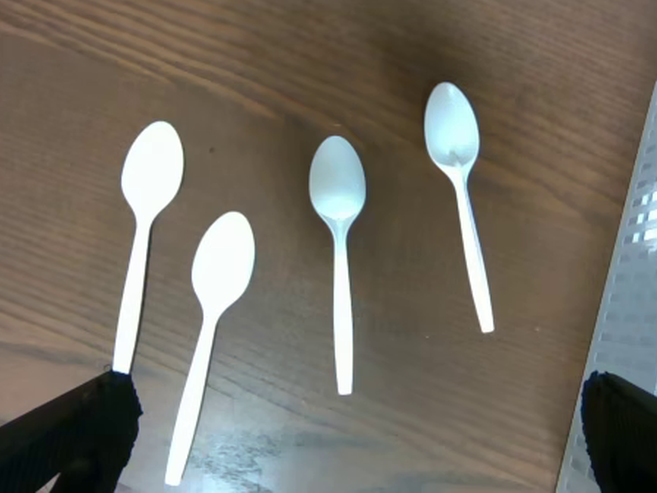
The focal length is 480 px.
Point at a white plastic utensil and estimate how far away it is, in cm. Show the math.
Location: (449, 126)
Endpoints: (443, 84), (485, 332)
Size in pixels = √((485 − 443)² + (332 − 84)²) = 252 px
True size ≈ 17.0 cm
Depth = focal length × true size / size in pixels = 480 × 17.0 / 252 = 32.4 cm
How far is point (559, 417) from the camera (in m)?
0.312
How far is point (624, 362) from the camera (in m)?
0.277
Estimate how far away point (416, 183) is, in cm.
32.5
